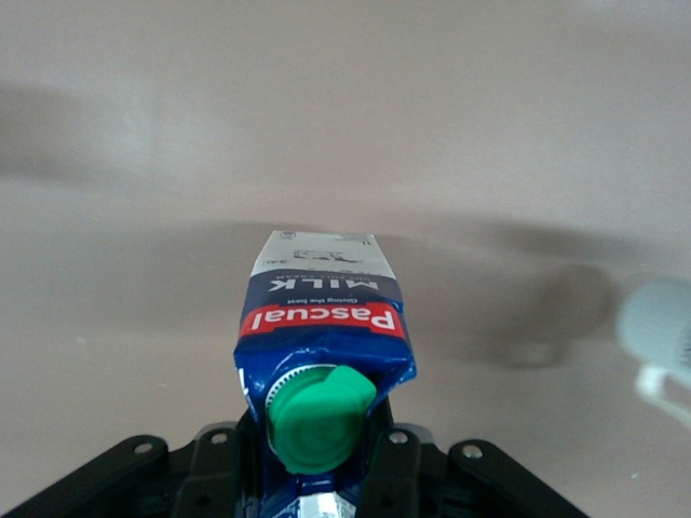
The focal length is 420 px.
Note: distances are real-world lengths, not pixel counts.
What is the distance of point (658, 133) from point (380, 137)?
256mm

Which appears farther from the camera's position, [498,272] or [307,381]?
[498,272]

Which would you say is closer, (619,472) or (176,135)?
(176,135)

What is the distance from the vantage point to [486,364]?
414 millimetres

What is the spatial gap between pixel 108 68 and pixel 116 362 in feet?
0.845

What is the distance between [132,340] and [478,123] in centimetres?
37.2

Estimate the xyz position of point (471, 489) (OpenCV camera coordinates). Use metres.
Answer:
(0.030, 0.055, 0.101)

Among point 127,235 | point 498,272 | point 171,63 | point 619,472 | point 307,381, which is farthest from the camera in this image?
point 619,472

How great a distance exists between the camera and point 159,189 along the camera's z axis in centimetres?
36.1

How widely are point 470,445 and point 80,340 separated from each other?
0.390 meters

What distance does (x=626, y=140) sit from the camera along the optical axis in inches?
14.94

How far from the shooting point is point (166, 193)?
0.362 metres

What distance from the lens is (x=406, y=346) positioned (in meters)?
0.131

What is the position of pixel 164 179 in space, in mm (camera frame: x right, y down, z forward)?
(-159, -73, 360)

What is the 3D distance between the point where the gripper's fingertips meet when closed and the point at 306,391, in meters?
0.051

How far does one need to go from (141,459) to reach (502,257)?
1.160ft

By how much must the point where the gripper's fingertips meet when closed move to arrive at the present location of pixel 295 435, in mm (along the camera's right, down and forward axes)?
(-5, -12, -43)

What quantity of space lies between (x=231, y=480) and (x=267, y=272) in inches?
3.86

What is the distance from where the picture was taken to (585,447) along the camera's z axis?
1.444ft

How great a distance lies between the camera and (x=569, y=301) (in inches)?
16.00

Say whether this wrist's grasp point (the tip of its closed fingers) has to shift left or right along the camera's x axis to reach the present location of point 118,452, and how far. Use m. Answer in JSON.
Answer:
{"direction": "left", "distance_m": 0.050}

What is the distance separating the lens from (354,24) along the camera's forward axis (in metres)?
0.347

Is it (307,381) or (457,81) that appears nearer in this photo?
(307,381)

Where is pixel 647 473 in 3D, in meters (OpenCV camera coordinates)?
(0.324, 0.228, 0.451)

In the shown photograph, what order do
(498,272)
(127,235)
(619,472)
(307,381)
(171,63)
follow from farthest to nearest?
(619,472) → (498,272) → (127,235) → (171,63) → (307,381)

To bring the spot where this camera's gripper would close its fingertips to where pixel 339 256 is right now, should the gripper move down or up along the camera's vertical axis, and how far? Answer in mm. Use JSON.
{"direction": "up", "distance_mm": 66}

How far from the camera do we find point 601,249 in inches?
15.67
